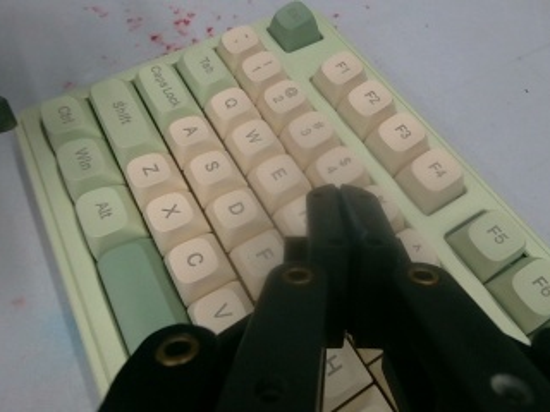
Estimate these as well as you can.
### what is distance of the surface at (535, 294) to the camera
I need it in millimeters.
101 mm.

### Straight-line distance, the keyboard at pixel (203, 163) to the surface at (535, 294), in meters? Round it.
0.11 m.

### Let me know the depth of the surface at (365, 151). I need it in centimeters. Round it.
14 cm.

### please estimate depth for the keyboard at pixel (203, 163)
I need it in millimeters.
132 mm.

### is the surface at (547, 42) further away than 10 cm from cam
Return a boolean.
True

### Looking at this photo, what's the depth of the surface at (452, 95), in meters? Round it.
0.19 m.

